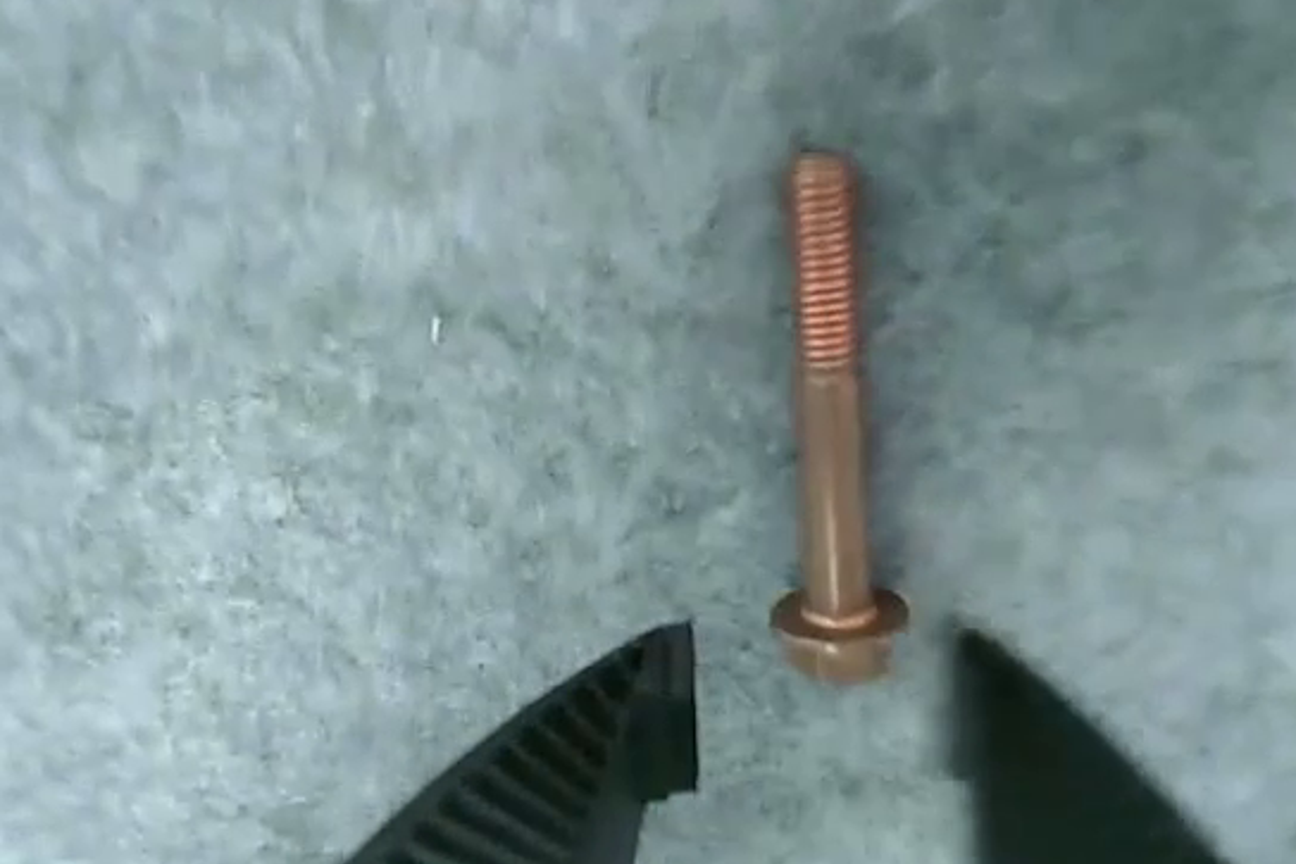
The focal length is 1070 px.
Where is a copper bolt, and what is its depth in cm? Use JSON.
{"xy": [835, 624], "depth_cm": 15.7}
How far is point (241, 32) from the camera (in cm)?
13.6
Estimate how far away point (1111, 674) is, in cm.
17.8
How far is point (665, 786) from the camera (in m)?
0.121
